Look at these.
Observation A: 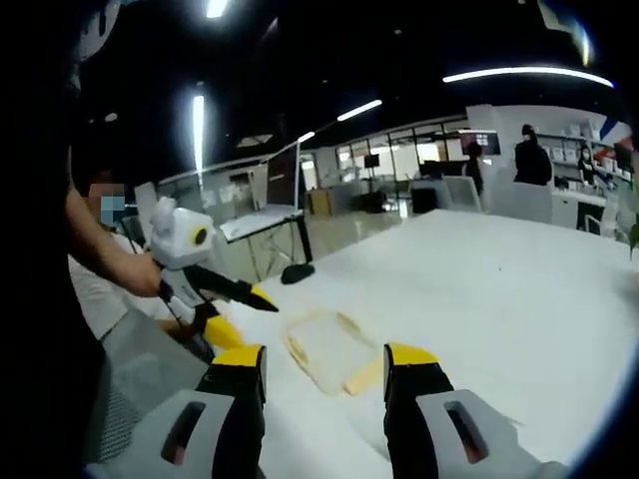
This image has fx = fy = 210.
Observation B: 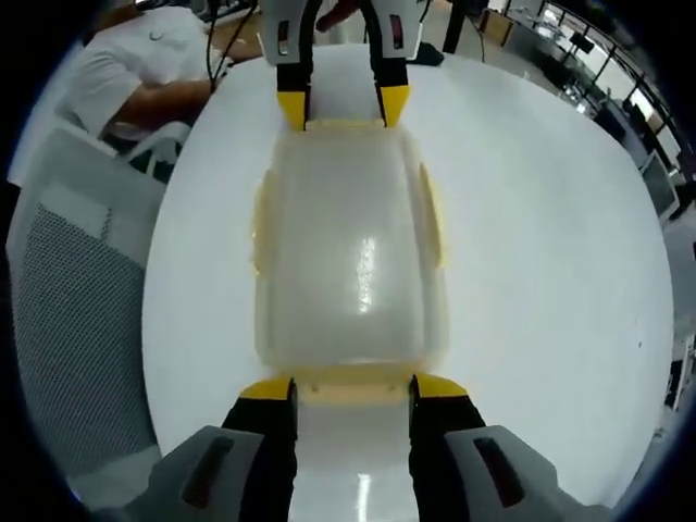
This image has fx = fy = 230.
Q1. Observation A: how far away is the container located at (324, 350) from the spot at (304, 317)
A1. 0.11 m.

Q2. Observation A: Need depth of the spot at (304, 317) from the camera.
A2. 0.39 m.

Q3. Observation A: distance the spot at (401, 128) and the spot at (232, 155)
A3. 3.94 m.

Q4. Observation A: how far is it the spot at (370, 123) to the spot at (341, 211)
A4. 2.28 m.

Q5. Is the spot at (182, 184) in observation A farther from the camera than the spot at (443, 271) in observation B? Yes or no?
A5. Yes.

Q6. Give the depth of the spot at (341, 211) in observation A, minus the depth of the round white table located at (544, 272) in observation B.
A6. 4.65 m.

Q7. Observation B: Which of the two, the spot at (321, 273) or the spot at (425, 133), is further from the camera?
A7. The spot at (425, 133).

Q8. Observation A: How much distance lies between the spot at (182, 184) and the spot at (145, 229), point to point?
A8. 1.41 m.

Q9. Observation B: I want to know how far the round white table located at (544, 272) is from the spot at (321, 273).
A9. 0.17 m.

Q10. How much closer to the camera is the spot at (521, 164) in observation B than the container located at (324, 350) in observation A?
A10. 0.14 m.

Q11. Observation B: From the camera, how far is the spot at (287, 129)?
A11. 0.17 m.

